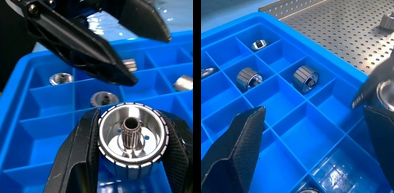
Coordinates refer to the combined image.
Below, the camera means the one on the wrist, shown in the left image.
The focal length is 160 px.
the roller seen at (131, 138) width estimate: 3.3 cm.
